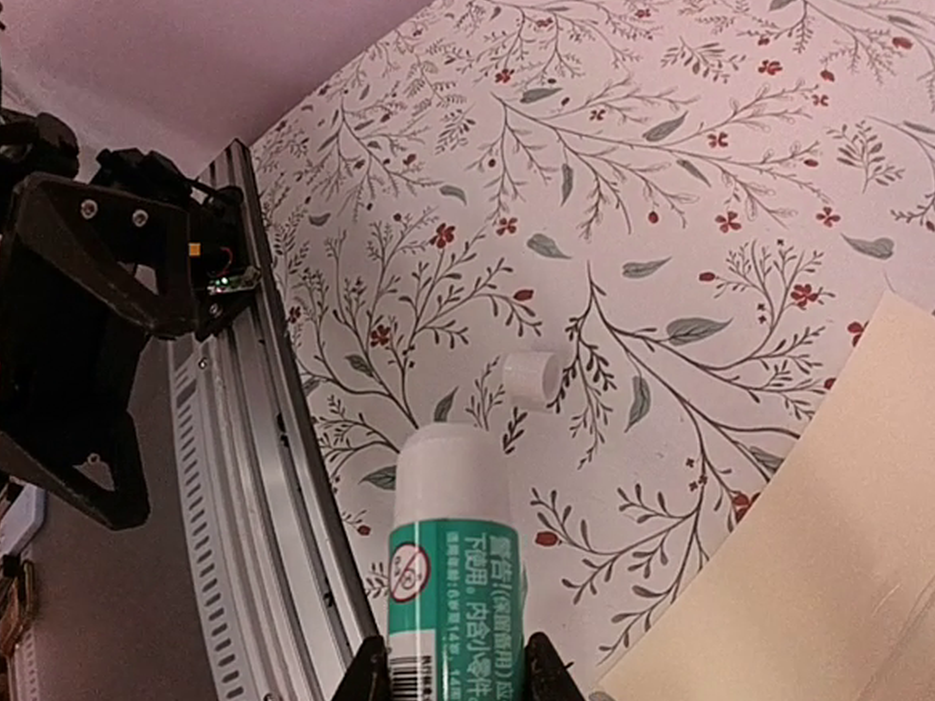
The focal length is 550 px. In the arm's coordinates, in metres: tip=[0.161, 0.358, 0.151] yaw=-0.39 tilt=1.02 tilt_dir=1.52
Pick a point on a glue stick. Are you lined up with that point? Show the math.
Glue stick: pixel (456, 640)
Going straight down, the gripper lands at: (456, 657)
Error right in the picture ≈ 0.011 m
Error up in the picture ≈ 0.003 m
Picture right, in the arm's axes = (cos(yaw), sin(yaw)) = (cos(-0.39), sin(-0.39)) = (0.925, -0.380)
Picture up, in the arm's axes = (-sin(yaw), cos(yaw)) = (0.380, 0.925)
Move = error right × picture right + error up × picture up = 0.011 × (0.925, -0.380) + 0.003 × (0.380, 0.925) = (0.011, -0.001) m
Target = tip + move = (0.161, 0.358) + (0.011, -0.001) = (0.172, 0.357) m
Distance to move = √(0.011² + (-0.001)²) = 0.011 m
Lined up (within 0.02 m)? 0.011 < 0.02, so yes
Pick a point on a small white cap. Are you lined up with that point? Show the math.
Small white cap: pixel (453, 472)
Going straight down, the gripper lands at: (456, 657)
Error right in the picture ≈ 0.009 m
Error up in the picture ≈ 0.032 m
Picture right, in the arm's axes = (cos(yaw), sin(yaw)) = (cos(-0.39), sin(-0.39)) = (0.925, -0.380)
Picture up, in the arm's axes = (-sin(yaw), cos(yaw)) = (0.380, 0.925)
Move = error right × picture right + error up × picture up = 0.009 × (0.925, -0.380) + 0.032 × (0.380, 0.925) = (0.020, 0.026) m
Target = tip + move = (0.161, 0.358) + (0.020, 0.026) = (0.181, 0.384) m
Distance to move = √(0.020² + 0.026²) = 0.033 m
Lined up (within 0.02 m)? 0.033 ≥ 0.02, so no
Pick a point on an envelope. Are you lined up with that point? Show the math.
Envelope: pixel (809, 648)
Going straight down, the gripper lands at: (456, 657)
Error right in the picture ≈ 0.078 m
Error up in the picture ≈ -0.017 m
Picture right, in the arm's axes = (cos(yaw), sin(yaw)) = (cos(-0.39), sin(-0.39)) = (0.925, -0.380)
Picture up, in the arm's axes = (-sin(yaw), cos(yaw)) = (0.380, 0.925)
Move = error right × picture right + error up × picture up = 0.078 × (0.925, -0.380) + (-0.017) × (0.380, 0.925) = (0.066, -0.045) m
Target = tip + move = (0.161, 0.358) + (0.066, -0.045) = (0.227, 0.313) m
Distance to move = √(0.066² + (-0.045)²) = 0.080 m
Lined up (within 0.02 m)? 0.080 ≥ 0.02, so no
